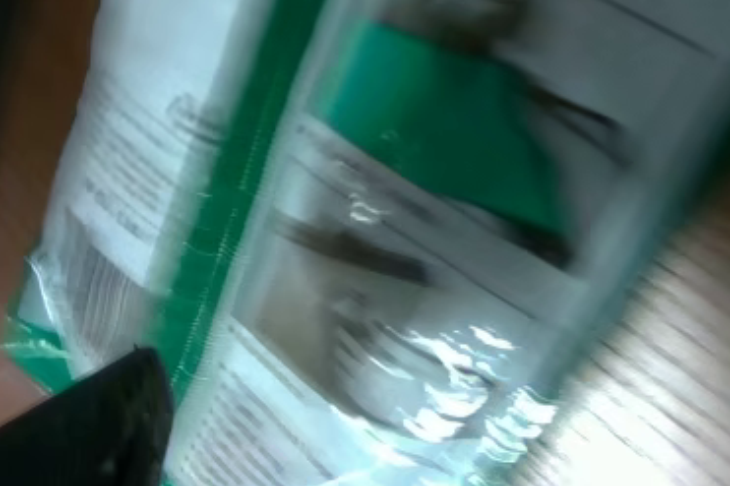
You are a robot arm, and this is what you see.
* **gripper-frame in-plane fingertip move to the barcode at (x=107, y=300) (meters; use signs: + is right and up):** [-0.087, -0.024]
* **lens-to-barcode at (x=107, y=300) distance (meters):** 0.157
